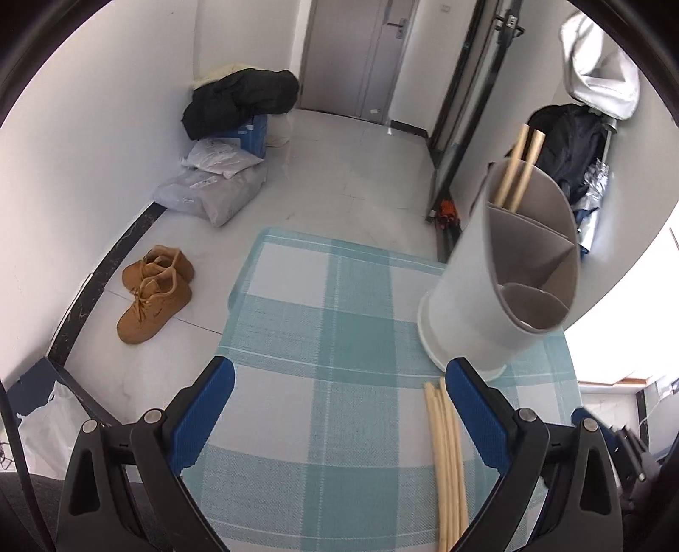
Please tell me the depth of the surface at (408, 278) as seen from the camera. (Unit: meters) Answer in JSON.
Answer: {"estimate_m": 0.298}
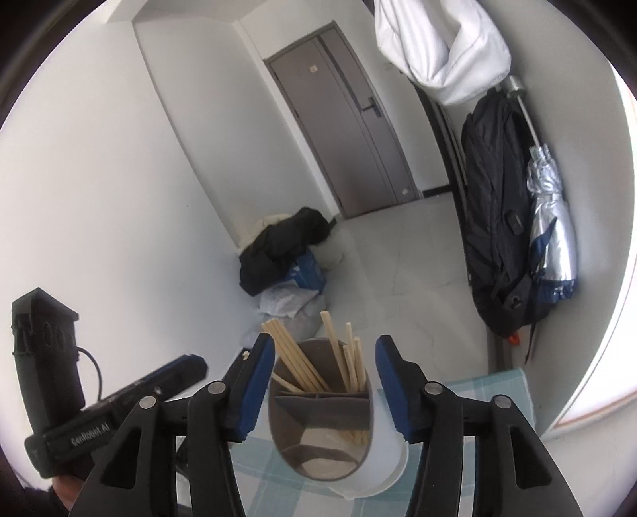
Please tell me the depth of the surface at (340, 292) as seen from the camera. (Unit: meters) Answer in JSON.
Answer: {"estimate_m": 1.457}
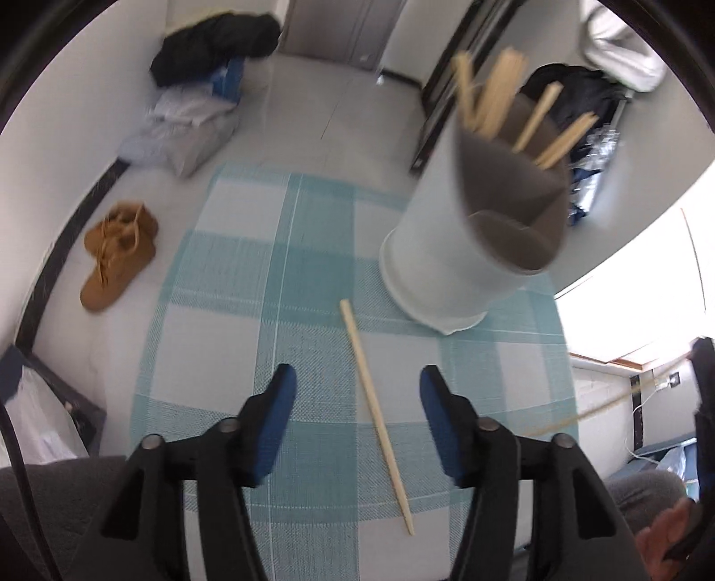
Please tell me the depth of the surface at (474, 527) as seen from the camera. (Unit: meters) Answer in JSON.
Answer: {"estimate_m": 0.039}
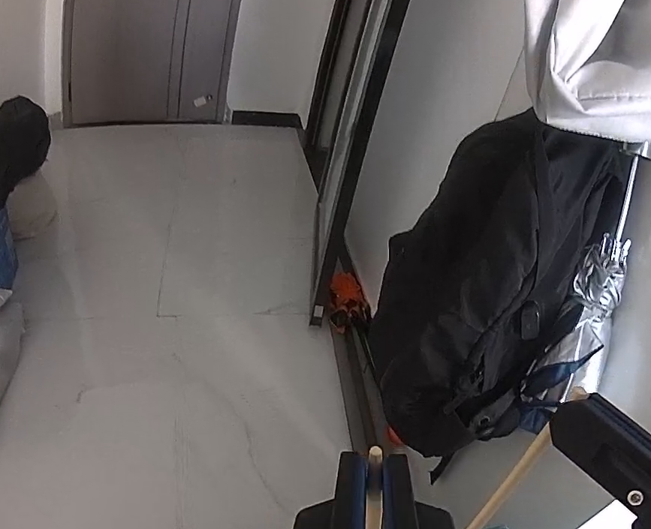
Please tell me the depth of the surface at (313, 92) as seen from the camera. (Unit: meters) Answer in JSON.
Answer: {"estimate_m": 2.068}
